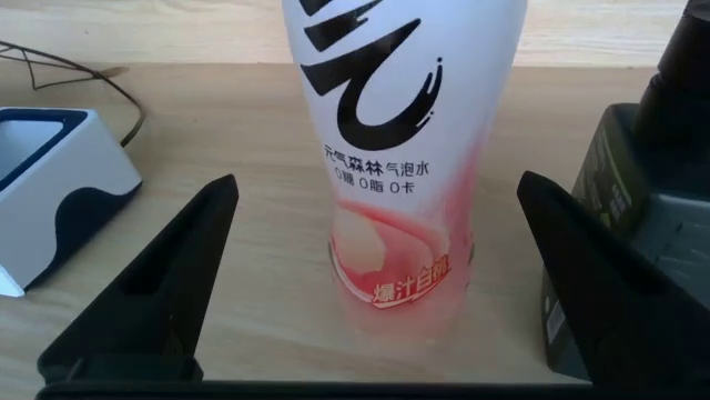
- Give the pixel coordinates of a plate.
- not in view
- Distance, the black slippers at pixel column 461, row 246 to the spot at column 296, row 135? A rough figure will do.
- black slippers not found
